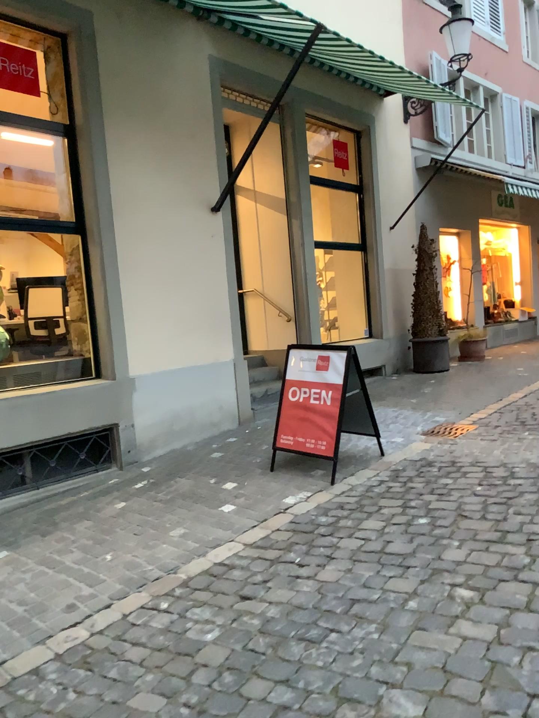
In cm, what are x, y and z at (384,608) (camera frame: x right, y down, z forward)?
(50, 111, 257)

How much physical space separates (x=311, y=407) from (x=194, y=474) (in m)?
1.12

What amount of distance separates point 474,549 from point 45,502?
311cm

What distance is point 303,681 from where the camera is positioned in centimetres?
215

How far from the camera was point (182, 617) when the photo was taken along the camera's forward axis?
9.09 ft

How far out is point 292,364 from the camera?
4848 millimetres

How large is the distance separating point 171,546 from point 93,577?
19.5 inches

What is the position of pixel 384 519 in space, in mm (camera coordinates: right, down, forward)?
(705, 1017, 3600)

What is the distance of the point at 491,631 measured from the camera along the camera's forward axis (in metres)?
2.28

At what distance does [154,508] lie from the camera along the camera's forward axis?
4.23m

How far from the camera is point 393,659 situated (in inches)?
86.7

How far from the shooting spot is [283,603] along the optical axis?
9.04 ft

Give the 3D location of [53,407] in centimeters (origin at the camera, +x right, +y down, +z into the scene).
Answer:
(-174, 45, 482)

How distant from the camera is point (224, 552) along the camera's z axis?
11.3 ft

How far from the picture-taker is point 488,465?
14.1ft

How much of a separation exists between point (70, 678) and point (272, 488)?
2211mm
